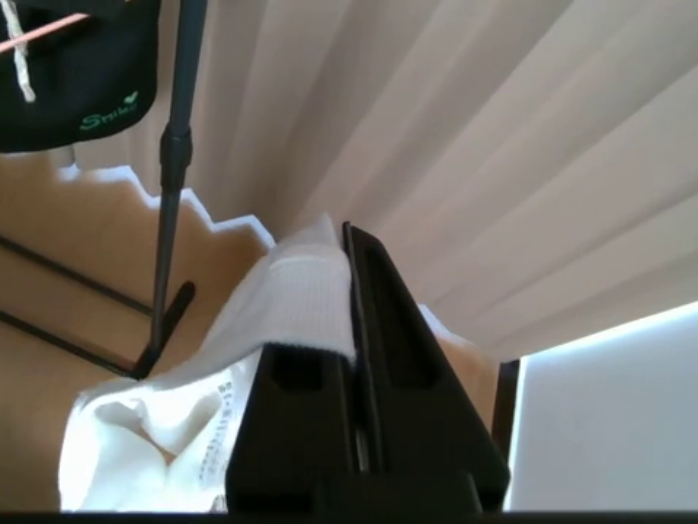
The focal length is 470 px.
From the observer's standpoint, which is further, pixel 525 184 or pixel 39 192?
pixel 39 192

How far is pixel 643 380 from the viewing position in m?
1.082

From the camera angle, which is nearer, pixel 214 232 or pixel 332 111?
pixel 332 111

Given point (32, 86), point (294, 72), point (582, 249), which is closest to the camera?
point (32, 86)

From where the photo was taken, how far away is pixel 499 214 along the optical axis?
1.041 m

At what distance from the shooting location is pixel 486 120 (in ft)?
2.813

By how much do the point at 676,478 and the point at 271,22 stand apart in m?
1.088

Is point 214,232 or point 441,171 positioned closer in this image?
point 441,171

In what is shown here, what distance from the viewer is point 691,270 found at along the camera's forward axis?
999 mm

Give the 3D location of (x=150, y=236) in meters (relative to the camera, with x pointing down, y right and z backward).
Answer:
(-0.071, -0.547, -1.262)

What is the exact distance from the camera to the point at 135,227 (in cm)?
125.6

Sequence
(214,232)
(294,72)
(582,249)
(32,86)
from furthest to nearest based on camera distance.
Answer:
(214,232)
(582,249)
(294,72)
(32,86)

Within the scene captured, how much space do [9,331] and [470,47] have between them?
3.716 ft

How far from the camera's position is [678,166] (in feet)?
2.708

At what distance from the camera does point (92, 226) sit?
1.208 meters

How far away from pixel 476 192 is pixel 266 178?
0.521 meters

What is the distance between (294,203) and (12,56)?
806mm

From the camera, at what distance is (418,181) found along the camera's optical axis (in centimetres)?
102.8

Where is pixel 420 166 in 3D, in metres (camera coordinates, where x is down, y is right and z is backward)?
(-0.195, 0.144, -0.990)

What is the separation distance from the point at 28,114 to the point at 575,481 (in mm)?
1269

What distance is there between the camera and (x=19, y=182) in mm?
1177

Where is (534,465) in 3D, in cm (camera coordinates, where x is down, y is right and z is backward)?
(51.4, 46.5, -125.1)

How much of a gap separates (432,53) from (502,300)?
28.43 inches
